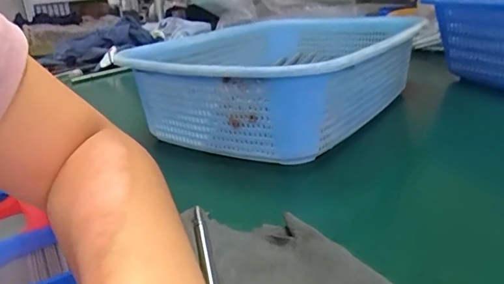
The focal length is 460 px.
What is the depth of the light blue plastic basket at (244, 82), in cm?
49.8
